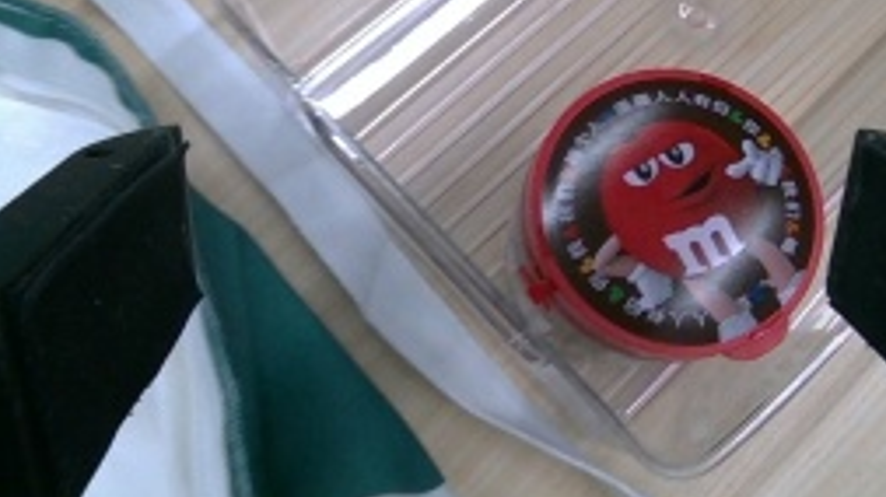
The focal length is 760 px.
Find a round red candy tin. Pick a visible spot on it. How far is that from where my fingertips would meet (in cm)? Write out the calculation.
Where the fingertips would meet: pixel (527, 208), depth ≈ 11.2 cm
Round red candy tin: pixel (674, 187), depth ≈ 16.5 cm
Ahead = object depth - fingertip depth = 16.5 - 11.2 = 5.3 cm
Right of the fingertips ≈ 3.7 cm
Down from the fingertips ≈ -0.1 cm
Total distance = √(ahead² + right² + down²) = √(5.3² + 3.7² + (-0.1)²) = 6.5 cm
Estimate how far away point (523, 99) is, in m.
0.255
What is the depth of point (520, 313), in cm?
23.4
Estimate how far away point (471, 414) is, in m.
0.224
